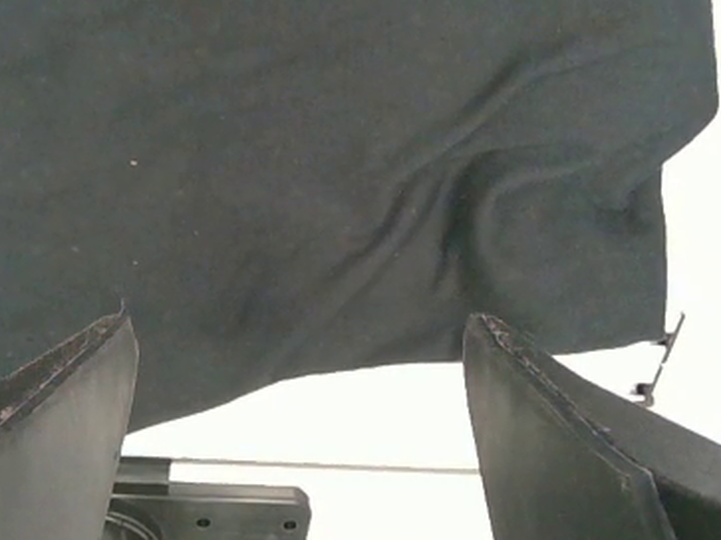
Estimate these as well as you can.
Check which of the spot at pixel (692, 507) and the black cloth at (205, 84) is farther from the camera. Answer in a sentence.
In terms of distance to the camera, between the spot at pixel (692, 507) and the black cloth at (205, 84) the larger belongs to the black cloth at (205, 84).
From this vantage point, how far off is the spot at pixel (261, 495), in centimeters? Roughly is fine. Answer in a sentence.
From the viewpoint of this photo, the spot at pixel (261, 495) is 36 centimeters away.
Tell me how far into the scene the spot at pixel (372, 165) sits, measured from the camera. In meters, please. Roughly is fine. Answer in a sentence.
The range from the camera to the spot at pixel (372, 165) is 0.27 meters.
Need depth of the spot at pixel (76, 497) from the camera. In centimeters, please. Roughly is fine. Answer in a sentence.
The distance from the camera to the spot at pixel (76, 497) is 11 centimeters.
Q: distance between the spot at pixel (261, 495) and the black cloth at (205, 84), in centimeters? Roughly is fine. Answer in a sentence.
The vector from the spot at pixel (261, 495) to the black cloth at (205, 84) has a length of 20 centimeters.
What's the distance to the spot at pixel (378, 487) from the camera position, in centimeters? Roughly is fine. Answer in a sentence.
From the lens, the spot at pixel (378, 487) is about 37 centimeters away.
